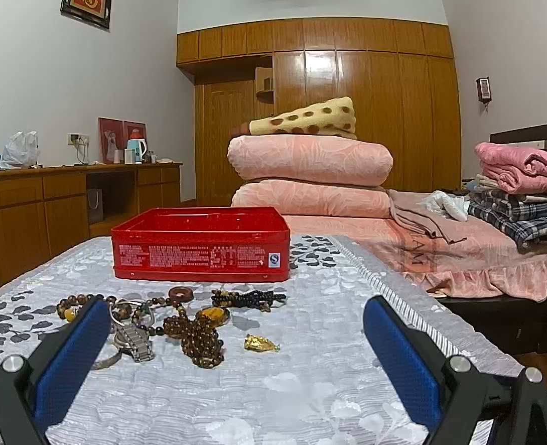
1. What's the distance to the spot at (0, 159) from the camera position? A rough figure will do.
The spot at (0, 159) is at a depth of 1.31 metres.
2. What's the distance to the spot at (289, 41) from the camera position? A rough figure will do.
The spot at (289, 41) is at a depth of 3.29 metres.
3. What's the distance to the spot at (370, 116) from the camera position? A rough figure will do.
The spot at (370, 116) is at a depth of 3.29 metres.
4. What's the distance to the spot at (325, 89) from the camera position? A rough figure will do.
The spot at (325, 89) is at a depth of 3.32 metres.
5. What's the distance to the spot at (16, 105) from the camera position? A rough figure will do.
The spot at (16, 105) is at a depth of 1.48 metres.
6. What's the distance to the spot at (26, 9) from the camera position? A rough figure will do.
The spot at (26, 9) is at a depth of 1.30 metres.
